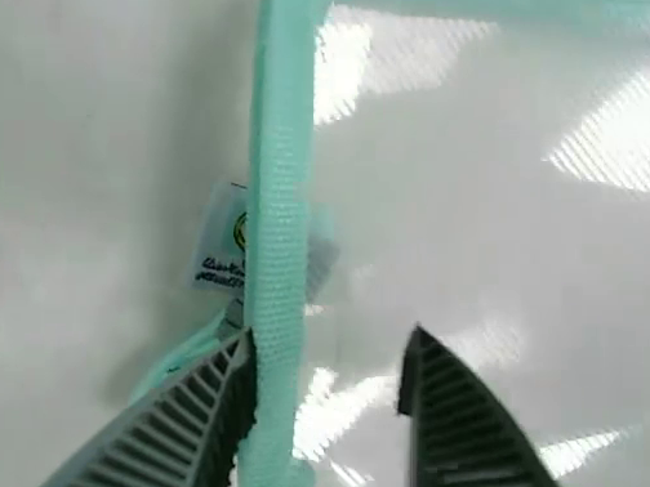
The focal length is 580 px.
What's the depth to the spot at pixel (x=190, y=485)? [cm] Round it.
Approx. 9 cm

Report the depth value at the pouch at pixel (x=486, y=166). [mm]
Approx. 164 mm

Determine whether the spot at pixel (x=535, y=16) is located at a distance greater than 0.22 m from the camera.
No

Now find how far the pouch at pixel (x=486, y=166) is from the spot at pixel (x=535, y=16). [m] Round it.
Approx. 0.04 m

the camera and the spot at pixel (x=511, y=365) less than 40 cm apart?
Yes

